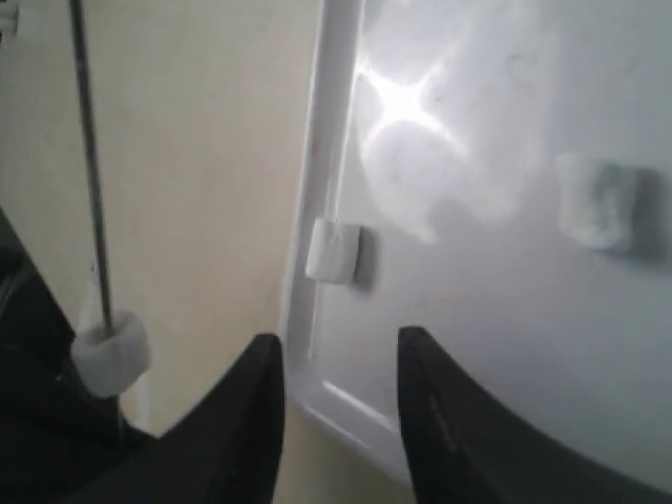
I need to move sideways to line up with the tray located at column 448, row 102, and the move is 41 mm right.
Counting only the direction the gripper points, the tray is ahead of the jaw tips by 93 mm.
